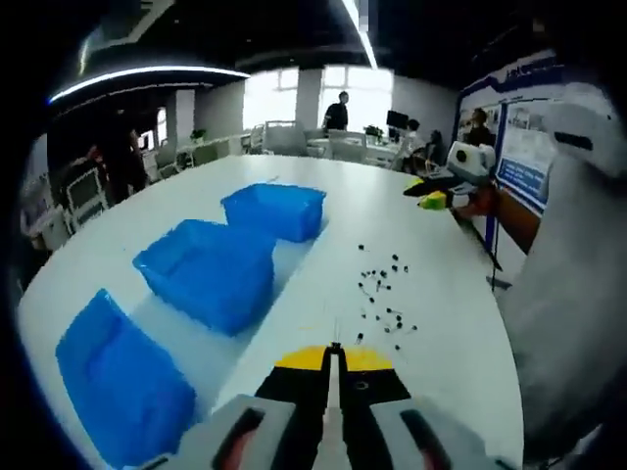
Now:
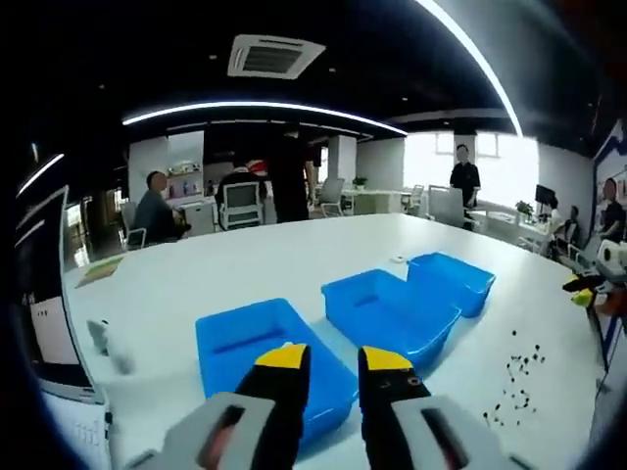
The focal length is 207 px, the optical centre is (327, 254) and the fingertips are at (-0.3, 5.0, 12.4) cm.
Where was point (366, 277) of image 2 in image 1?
[178, 232]
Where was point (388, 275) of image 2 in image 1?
[201, 223]
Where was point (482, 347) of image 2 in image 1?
[321, 270]
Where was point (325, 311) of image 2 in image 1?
[149, 286]
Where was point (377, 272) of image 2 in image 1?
[188, 223]
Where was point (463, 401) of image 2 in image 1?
[303, 340]
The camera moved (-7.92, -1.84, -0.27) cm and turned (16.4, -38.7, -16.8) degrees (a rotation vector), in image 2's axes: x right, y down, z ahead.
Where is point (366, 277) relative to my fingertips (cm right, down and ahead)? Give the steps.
Same point in image 1: (178, 232)
Lens distortion: too large to triangulate
Depth ≈ 33.7 cm
Right of the camera ≈ 6.5 cm
Down from the camera ≈ 3.9 cm
Offset = (right, down, depth) - fingertips = (6.5, 3.9, 33.7) - (-0.3, 5.0, 12.4) = (6.8, -1.1, 21.3) cm
Between the fingers? no
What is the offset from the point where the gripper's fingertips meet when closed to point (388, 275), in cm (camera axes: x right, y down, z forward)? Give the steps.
Same point in image 1: (201, 223)
Lens distortion: too large to triangulate
Depth ≈ 33.5 cm
Right of the camera ≈ 10.1 cm
Down from the camera ≈ 3.6 cm
Offset = (right, down, depth) - fingertips = (10.1, 3.6, 33.5) - (-0.3, 5.0, 12.4) = (10.4, -1.4, 21.1) cm
Between the fingers? no
